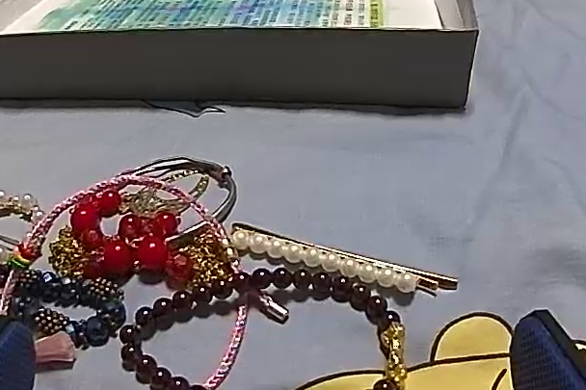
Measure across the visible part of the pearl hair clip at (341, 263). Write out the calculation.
Actual size ≈ 6.8 cm
Edge pixels: (228, 235), (449, 290)
Size in pixels = √((449 - 228)² + (290 - 235)²) = 228 px
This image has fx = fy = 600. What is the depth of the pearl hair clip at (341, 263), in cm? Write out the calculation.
Distance from the camera = focal length × actual size / size in pixels = 600 × 6.8 / 228 = 17.9 cm
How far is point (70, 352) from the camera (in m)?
0.150
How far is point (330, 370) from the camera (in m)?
0.148
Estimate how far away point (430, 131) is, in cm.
23.4
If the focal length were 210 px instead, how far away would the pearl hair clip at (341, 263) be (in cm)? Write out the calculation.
Distance from the camera = focal length × actual size / size in pixels = 210 × 6.8 / 228 = 6.3 cm
